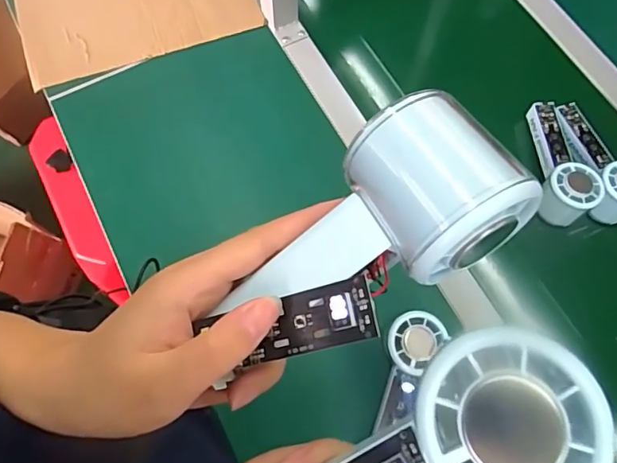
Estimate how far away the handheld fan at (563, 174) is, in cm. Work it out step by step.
Endpoints: (549, 101), (565, 227)
Actual size ≈ 14.8 cm
Size in the image = √((565 − 549)² + (227 − 101)²) = 127 px
Focal length ≈ 500 px
Distance = focal length × actual size / size in the image = 500 × 14.8 / 127 = 58.3 cm
